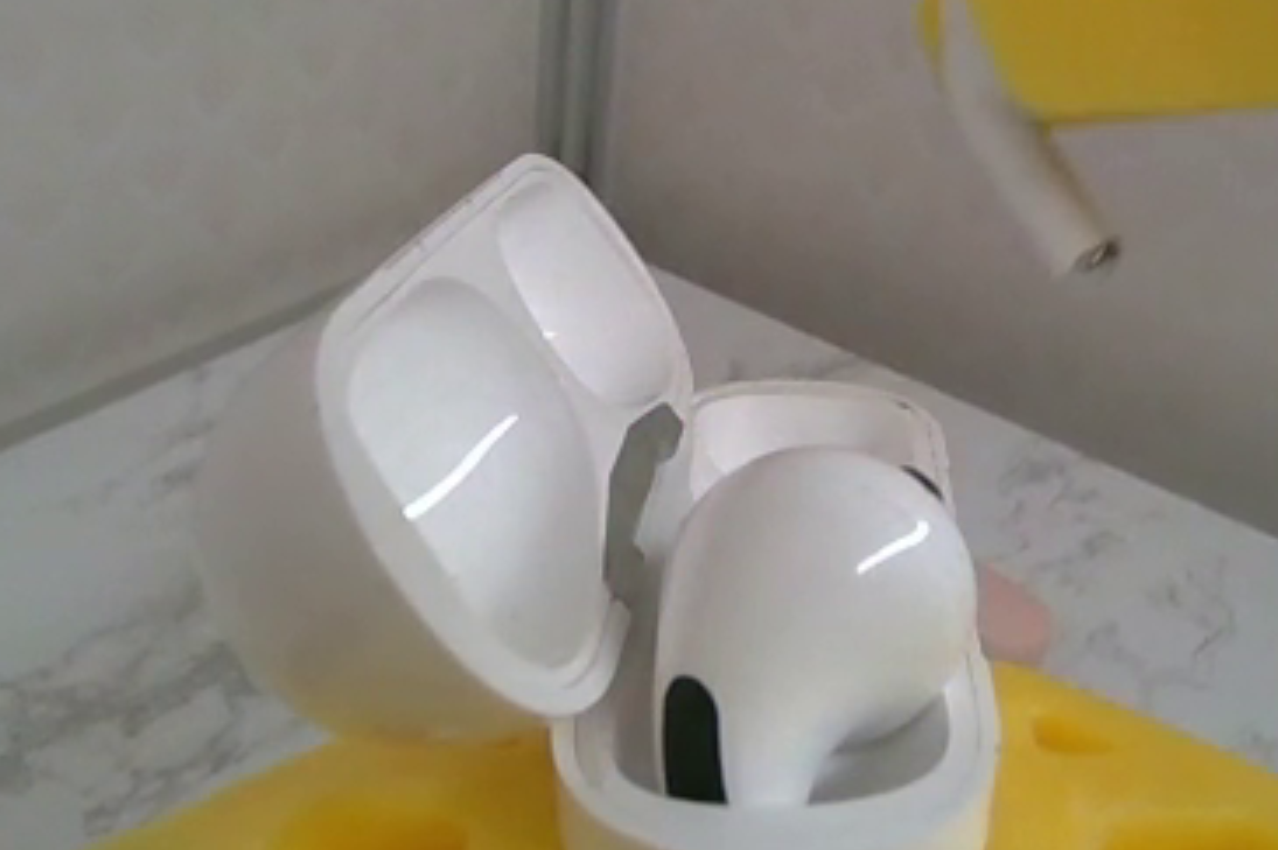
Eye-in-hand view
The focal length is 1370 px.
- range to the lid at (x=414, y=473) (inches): 2
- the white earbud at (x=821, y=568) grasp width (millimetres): 15
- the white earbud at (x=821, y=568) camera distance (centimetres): 6
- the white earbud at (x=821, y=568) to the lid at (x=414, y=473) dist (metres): 0.02
